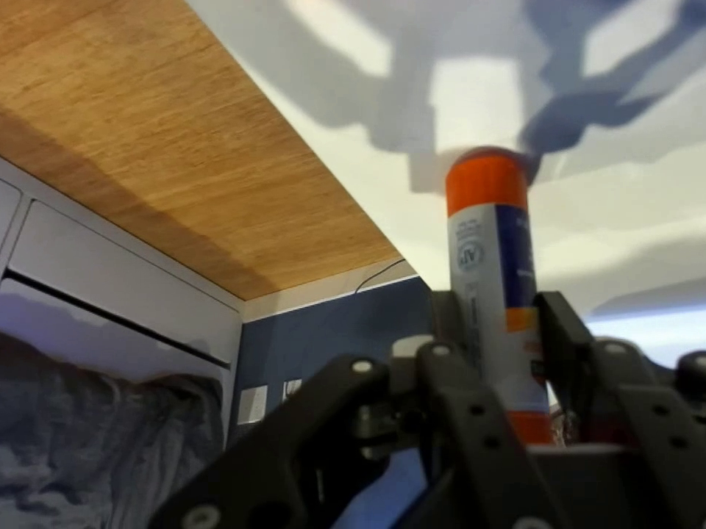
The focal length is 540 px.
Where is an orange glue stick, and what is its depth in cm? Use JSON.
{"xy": [493, 278], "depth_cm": 15.8}
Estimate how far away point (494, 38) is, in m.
0.142
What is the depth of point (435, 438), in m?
0.105
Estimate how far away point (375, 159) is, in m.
0.180
